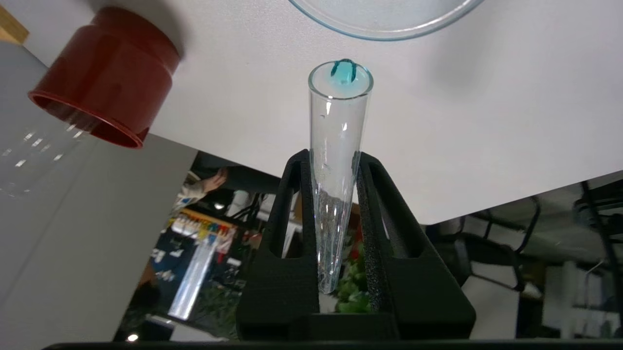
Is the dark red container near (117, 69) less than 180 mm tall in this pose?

Yep.

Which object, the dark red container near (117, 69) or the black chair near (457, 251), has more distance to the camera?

The black chair.

